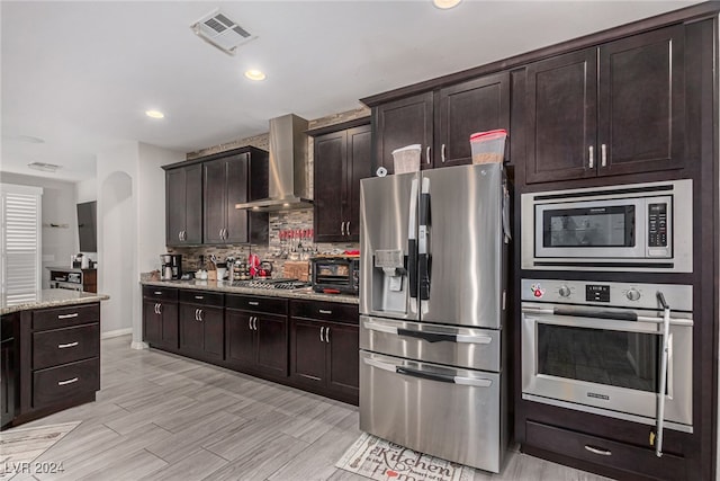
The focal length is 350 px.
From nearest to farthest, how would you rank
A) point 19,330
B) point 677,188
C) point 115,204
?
point 677,188, point 19,330, point 115,204

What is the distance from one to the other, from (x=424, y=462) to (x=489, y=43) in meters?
2.86

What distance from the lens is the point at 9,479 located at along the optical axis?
2010 mm

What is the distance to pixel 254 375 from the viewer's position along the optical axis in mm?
3678

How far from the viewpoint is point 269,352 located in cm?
343

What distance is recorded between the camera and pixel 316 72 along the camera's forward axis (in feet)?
9.45

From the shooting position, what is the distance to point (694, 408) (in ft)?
6.00

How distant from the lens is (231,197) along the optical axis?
4.35 m

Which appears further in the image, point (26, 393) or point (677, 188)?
point (26, 393)

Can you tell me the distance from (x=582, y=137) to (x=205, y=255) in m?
4.81

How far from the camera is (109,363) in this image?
414 centimetres

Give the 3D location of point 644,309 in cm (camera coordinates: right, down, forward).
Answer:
(156, 38, 191)

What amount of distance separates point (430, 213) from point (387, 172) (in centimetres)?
73

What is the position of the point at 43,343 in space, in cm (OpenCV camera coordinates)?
(-250, 81, 275)

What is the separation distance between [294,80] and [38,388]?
3.21 meters

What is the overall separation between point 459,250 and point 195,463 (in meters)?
2.12

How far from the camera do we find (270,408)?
2967 millimetres

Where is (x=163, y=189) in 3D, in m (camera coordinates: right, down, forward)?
(-2.86, -0.74, 5.07)

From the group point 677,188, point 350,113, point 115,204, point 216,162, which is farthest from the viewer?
point 115,204

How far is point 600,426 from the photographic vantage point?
2027 millimetres

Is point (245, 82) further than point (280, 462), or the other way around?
point (245, 82)

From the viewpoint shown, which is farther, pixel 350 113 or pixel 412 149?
pixel 350 113

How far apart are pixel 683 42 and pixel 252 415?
3.74 m
